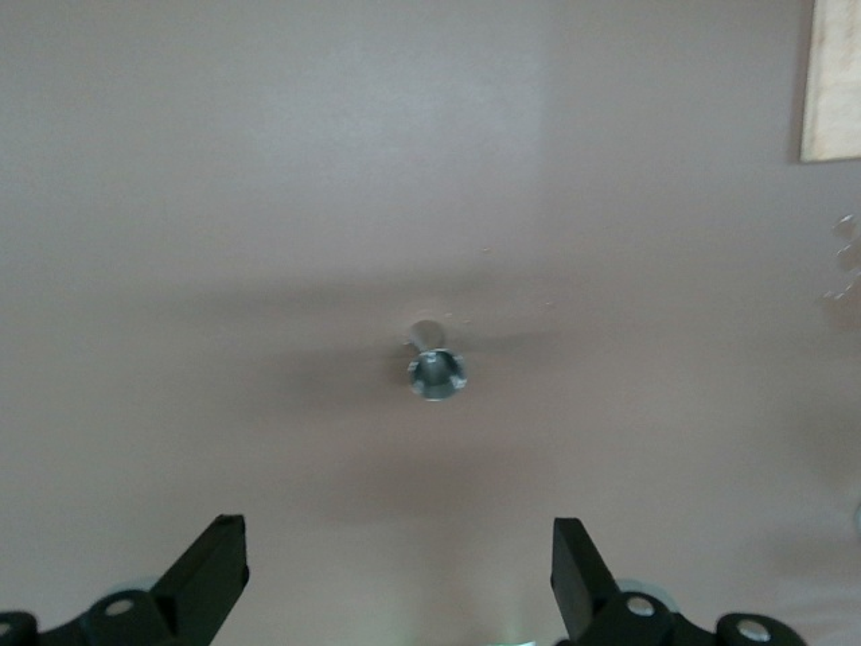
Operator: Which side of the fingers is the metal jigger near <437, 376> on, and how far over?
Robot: Right 12 mm
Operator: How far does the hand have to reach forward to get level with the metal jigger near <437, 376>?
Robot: 311 mm
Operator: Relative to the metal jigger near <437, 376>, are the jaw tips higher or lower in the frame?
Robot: Lower
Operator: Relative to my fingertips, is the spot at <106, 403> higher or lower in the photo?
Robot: Higher
